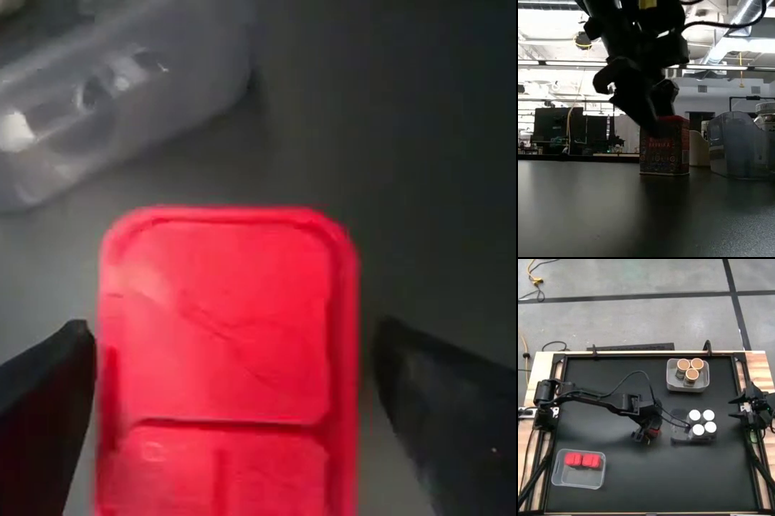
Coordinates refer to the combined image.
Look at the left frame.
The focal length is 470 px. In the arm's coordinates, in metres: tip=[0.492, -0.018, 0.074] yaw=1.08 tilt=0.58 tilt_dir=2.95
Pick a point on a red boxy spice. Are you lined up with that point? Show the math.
Red boxy spice: pixel (221, 359)
Spot straight below the gripper: (233, 342)
Offset right in the picture ≈ 0.001 m
Offset up in the picture ≈ -0.003 m
Picture right, in the arm's axes = (cos(yaw), sin(yaw)) = (cos(1.08), sin(1.08)) = (0.471, 0.882)
Picture up, in the arm's axes = (-sin(yaw), cos(yaw)) = (-0.882, 0.471)
Move = offset right · picture right + offset up · picture up = 0.001 · (0.471, 0.882) + (-0.003) · (-0.882, 0.471) = (0.003, -0.001) m
Target = tip + move = (0.492, -0.018) + (0.003, -0.001) = (0.495, -0.019) m
Length of the move = √(0.003² + (-0.001)²) = 0.003 m
Lined up (within 0.02 m)? 0.003 < 0.02, so yes
